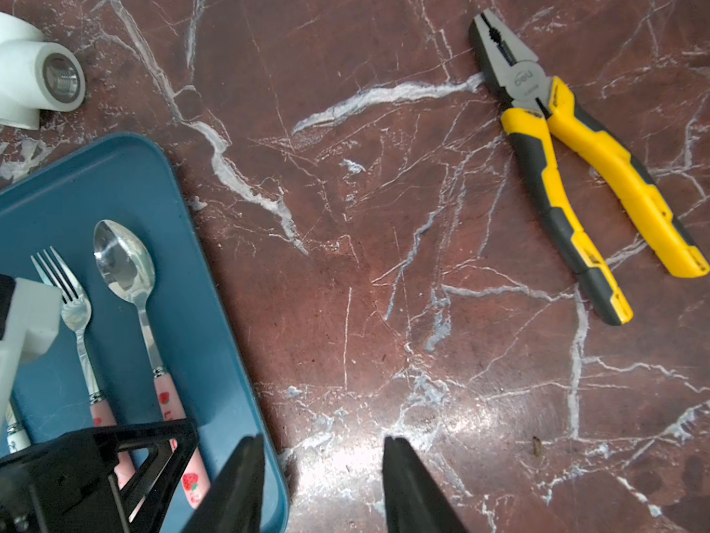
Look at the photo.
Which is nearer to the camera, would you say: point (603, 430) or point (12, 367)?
Point (12, 367), by the look of it.
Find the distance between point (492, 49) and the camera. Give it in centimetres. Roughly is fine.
Point (492, 49) sits about 20 centimeters away.
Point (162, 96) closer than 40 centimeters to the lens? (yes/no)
yes
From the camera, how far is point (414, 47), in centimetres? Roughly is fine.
That's 22 centimeters.
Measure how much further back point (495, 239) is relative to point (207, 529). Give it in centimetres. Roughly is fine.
Point (495, 239) is farther by 16 centimeters.
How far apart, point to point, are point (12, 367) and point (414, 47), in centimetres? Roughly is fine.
About 26 centimeters, straight-line.
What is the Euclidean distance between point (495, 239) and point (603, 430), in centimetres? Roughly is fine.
It's about 12 centimeters.
